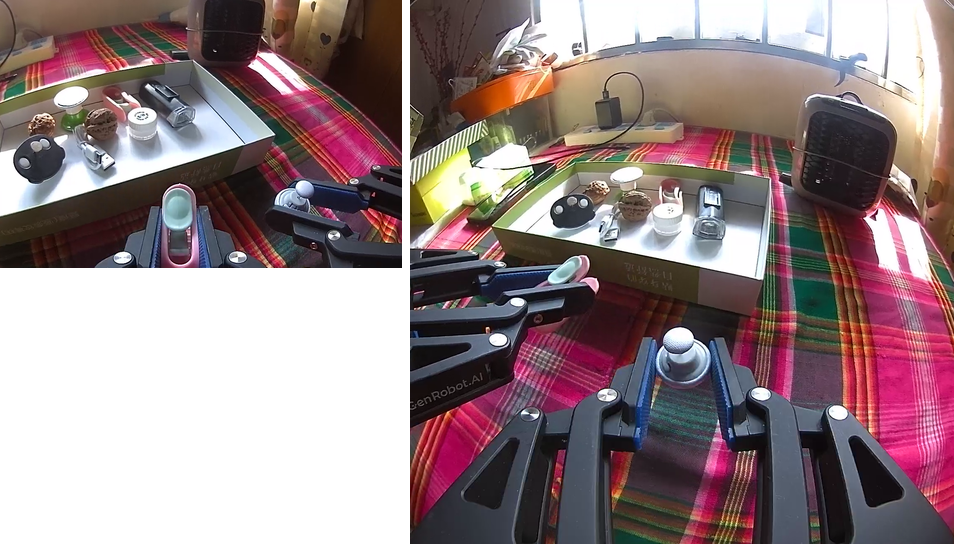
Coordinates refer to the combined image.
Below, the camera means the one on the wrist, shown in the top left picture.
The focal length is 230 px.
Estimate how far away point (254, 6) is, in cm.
26.5
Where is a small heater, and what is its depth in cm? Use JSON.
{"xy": [226, 21], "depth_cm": 27.4}
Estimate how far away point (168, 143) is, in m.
0.21
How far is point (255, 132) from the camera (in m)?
0.20
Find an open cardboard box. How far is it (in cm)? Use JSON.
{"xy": [119, 199], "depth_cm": 14.3}
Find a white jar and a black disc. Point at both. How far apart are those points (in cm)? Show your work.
White jar: at (142, 123), depth ≈ 19.7 cm
Black disc: at (39, 158), depth ≈ 16.2 cm
Difference across the image ≈ 8.7 cm
Depth difference = 19.7 - 16.2 = 3.5 cm
Straight-line distance = sqrt(difference across the image^2 + depth difference^2) = sqrt(8.7^2 + 3.5^2) = 9.4 cm
